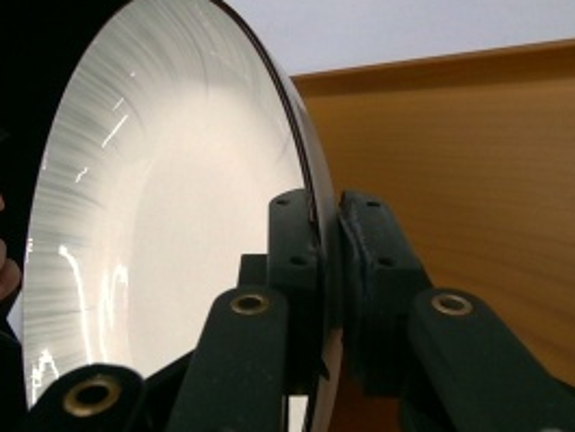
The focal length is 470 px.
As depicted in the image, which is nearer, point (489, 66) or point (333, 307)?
point (333, 307)

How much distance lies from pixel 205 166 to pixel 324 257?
3.56 inches

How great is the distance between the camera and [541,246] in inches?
5.82

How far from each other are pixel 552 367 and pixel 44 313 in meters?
0.197

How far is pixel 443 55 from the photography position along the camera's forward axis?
0.193 m

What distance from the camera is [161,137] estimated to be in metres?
0.179

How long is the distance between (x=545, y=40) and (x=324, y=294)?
15.7 centimetres

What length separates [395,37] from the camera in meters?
0.240

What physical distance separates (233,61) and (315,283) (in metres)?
0.087

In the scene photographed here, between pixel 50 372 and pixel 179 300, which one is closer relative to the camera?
pixel 179 300

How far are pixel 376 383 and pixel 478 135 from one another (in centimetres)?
13.0

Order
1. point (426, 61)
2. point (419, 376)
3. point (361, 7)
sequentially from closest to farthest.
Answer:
1. point (419, 376)
2. point (426, 61)
3. point (361, 7)

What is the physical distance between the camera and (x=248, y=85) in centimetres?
13.8

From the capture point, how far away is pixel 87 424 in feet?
0.168

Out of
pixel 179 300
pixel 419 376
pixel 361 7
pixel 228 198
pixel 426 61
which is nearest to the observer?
pixel 419 376

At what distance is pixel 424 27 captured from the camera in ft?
0.752

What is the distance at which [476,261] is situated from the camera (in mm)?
160

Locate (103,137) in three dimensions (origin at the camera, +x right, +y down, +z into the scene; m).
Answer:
(-0.076, -0.032, 0.194)

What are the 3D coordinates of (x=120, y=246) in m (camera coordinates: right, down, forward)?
(-0.069, 0.013, 0.195)

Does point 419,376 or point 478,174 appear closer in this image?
point 419,376

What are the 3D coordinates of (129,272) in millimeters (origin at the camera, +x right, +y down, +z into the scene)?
(-65, 23, 192)

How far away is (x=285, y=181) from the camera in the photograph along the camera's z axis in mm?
125

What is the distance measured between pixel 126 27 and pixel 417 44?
135 mm
